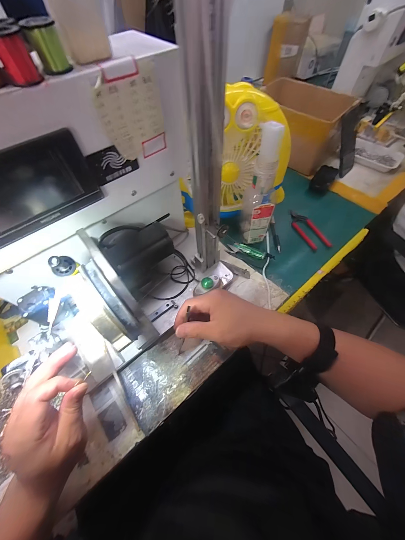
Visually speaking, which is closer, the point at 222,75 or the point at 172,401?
the point at 222,75

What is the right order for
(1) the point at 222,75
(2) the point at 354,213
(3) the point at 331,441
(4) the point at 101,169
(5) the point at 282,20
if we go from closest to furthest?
(1) the point at 222,75 < (4) the point at 101,169 < (3) the point at 331,441 < (2) the point at 354,213 < (5) the point at 282,20

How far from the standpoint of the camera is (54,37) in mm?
178

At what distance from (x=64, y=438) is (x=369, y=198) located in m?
0.798

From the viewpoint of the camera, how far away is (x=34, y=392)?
214 mm

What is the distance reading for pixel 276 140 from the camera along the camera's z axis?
33.2 centimetres

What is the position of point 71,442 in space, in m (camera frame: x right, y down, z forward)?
(-0.140, 0.184, 0.222)

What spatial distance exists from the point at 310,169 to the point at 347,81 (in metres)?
0.309

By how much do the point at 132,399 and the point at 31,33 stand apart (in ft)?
1.457

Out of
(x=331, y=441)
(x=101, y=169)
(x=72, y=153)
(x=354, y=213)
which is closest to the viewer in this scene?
(x=72, y=153)

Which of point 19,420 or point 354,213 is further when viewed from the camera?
point 354,213

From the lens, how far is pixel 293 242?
499 millimetres

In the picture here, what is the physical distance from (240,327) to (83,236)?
9.18 inches

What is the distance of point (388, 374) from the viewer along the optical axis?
0.264m

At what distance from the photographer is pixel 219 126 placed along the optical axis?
0.226 metres

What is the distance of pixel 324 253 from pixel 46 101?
0.523 m

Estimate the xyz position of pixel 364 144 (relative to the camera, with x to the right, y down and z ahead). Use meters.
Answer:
(0.528, -0.410, 0.682)

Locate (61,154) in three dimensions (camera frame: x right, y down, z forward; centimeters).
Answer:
(-14.9, -12.1, 22.0)

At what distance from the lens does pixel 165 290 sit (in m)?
0.426

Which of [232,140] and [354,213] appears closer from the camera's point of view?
[232,140]

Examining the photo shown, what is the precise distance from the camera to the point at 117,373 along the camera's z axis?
0.357 metres

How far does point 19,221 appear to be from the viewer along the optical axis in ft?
0.762

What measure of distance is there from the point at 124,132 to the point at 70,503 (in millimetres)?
486
